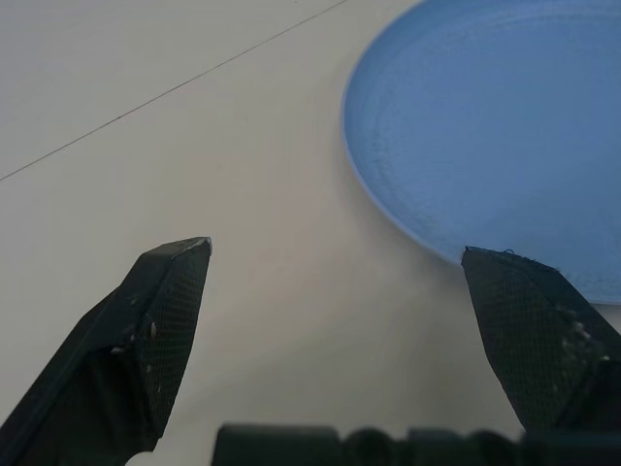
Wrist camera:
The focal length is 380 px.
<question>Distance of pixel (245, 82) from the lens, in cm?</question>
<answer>25.0 cm</answer>
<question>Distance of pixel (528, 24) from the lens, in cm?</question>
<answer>20.5 cm</answer>
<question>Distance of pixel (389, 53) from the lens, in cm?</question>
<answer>20.8 cm</answer>
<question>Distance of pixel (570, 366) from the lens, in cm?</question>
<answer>6.3 cm</answer>
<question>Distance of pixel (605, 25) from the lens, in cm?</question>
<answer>19.6 cm</answer>
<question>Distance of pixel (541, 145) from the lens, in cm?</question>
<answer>17.1 cm</answer>
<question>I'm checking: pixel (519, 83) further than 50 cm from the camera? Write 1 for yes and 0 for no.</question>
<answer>0</answer>
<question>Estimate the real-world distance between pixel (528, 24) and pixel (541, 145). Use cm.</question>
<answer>8.2 cm</answer>
